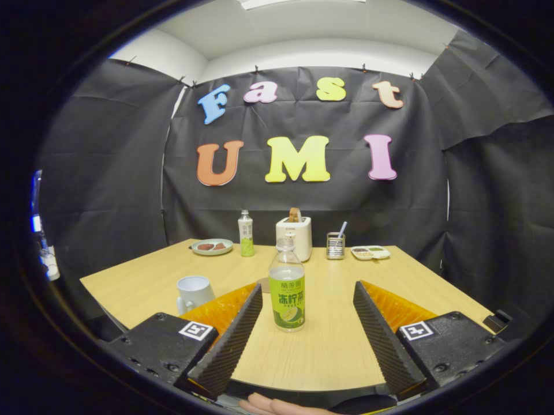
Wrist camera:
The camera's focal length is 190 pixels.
[request] What is the distance between the point at (274, 216) and the wooden table at (328, 346), measured point to point? Report lengths in centimeters. Digits only.
[reply] 79.3
[request] which one is more distant the divided dish at (370, 252) or the wooden table at (328, 346)
[reply] divided dish
[request] Identify whichever of the point at (411, 308) and the white cup at (194, 291) lies farther from the camera.
[reply] white cup at (194, 291)
[request] How distant is the white toaster at (298, 236) from the divided dish at (370, 252)? Report lengths in centimeters. Digits only.
[reply] 31.9
[request] How much is the distance from the white cup at (194, 291) to the point at (400, 192)? Report lengths in centimeters. Digits only.
[reply] 101.8
[request] What's nearer the camera in this picture, the point at (258, 201) or the metal holder at (335, 245)?
[reply] metal holder at (335, 245)
